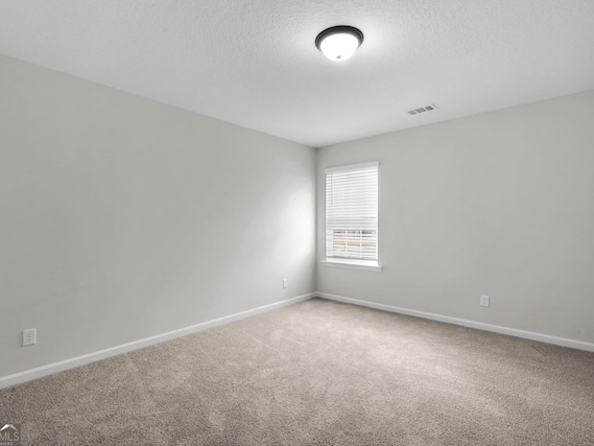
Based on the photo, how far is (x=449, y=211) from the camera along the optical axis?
13.1 ft

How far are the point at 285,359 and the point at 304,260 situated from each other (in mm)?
2345

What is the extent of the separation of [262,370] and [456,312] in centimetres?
260

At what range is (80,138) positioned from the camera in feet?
8.97

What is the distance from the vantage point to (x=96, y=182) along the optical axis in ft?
9.29

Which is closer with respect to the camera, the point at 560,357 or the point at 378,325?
the point at 560,357

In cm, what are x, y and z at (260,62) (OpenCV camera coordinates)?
(-30, -130, 253)

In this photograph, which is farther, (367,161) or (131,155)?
(367,161)

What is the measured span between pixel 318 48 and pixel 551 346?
3.62 meters

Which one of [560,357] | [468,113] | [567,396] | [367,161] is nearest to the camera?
[567,396]

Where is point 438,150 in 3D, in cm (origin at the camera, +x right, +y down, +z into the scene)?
(180, -92, 405)

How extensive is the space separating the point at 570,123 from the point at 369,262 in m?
2.75

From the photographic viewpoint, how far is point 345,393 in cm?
230

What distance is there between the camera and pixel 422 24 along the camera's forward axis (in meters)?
2.09

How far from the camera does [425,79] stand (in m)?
2.88

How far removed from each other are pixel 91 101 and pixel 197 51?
122 cm

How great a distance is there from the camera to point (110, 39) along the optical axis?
2190 mm

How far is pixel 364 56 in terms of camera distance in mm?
2484

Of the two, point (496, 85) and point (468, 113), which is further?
point (468, 113)

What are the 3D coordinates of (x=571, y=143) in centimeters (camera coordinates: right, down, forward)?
(275, -79, 323)

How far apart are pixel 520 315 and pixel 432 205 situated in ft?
5.09

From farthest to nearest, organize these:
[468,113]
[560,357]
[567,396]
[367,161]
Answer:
1. [367,161]
2. [468,113]
3. [560,357]
4. [567,396]

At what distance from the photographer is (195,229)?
361cm
